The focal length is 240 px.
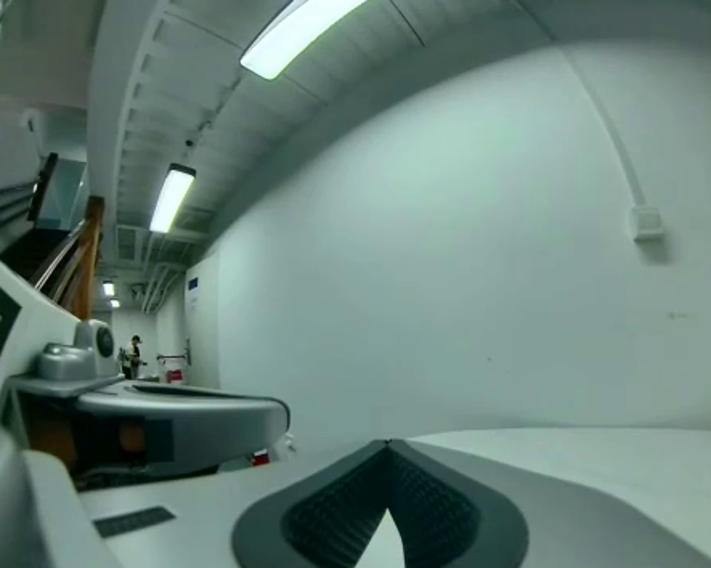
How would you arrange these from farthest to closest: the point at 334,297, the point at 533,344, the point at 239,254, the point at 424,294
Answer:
the point at 239,254 > the point at 334,297 > the point at 424,294 > the point at 533,344

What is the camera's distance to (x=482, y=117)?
0.771 meters

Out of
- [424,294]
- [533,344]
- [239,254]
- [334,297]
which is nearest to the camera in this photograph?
[533,344]

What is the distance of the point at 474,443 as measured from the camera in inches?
19.97

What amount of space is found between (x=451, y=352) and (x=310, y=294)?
2.618 feet

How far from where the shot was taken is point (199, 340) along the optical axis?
2591 millimetres

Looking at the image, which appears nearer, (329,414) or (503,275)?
(503,275)

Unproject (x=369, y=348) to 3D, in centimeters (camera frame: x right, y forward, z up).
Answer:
(5.7, 98.2, -27.0)

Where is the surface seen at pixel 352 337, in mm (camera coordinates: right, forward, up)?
(-17, 1055, -236)

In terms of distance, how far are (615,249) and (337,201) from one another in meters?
1.149

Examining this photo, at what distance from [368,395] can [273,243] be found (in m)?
1.161

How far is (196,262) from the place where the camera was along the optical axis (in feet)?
10.244

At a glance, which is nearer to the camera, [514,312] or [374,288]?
[514,312]

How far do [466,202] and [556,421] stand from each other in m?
0.767

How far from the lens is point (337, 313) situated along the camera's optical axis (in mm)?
1134

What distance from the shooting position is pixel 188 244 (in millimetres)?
3334

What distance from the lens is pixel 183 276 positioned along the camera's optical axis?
12.245 feet

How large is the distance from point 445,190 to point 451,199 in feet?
0.164

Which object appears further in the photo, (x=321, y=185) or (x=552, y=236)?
(x=321, y=185)

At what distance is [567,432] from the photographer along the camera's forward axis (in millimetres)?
429

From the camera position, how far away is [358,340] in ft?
3.374

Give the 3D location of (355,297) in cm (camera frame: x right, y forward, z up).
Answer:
(-0.1, 106.9, -5.9)

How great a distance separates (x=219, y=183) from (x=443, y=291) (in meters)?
2.431
